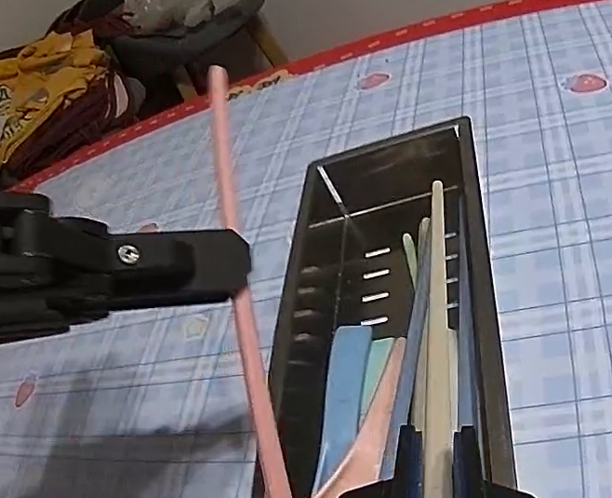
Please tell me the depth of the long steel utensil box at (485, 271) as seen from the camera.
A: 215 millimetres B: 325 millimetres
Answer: A
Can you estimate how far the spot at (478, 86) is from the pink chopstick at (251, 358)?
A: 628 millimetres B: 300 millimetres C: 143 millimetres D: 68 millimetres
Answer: B
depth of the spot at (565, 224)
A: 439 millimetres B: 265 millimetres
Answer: B
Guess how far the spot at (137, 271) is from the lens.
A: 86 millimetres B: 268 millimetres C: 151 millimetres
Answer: C
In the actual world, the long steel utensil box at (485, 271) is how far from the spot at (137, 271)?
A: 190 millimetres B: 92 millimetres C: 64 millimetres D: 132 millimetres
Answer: D
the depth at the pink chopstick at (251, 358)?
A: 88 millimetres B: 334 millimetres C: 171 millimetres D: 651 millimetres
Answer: C
